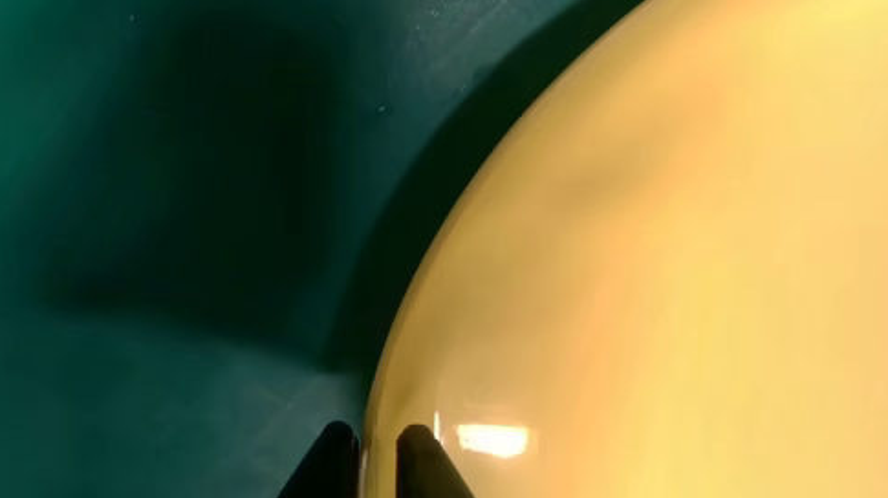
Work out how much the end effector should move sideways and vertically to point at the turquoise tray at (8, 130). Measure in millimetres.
Left 57 millimeters and up 48 millimeters

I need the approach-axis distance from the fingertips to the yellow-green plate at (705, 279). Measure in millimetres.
26 millimeters

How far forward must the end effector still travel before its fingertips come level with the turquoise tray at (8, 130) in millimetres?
19 millimeters

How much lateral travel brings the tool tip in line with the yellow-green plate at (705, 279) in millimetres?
Right 62 millimeters

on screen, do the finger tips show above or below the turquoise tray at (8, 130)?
Below

